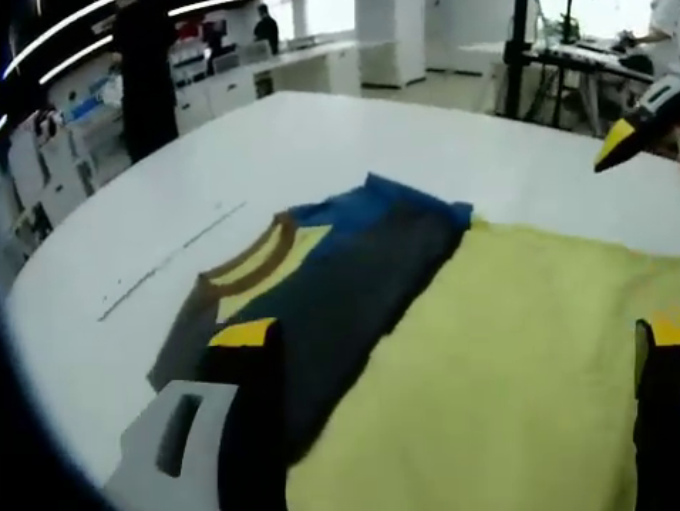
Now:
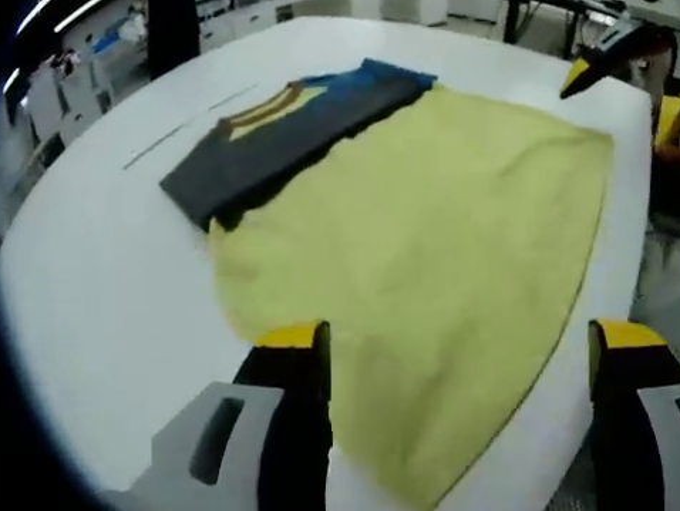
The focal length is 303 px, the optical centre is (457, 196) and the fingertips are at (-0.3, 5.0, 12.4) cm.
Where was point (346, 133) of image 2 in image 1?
[383, 328]
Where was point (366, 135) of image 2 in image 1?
[407, 325]
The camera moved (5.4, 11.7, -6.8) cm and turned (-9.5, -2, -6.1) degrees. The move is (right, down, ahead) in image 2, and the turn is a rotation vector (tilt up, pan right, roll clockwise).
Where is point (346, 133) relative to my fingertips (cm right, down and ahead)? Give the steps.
In image 1: (383, 328)
Lens distortion: too large to triangulate
Depth by eye: about 28.3 cm
Right of the camera: about -11.1 cm
Down from the camera: about -6.3 cm
Offset = (right, down, depth) - fingertips = (-11.1, -6.3, 28.3) - (-0.3, 5.0, 12.4) = (-10.8, -11.3, 15.9) cm
Between the fingers? no
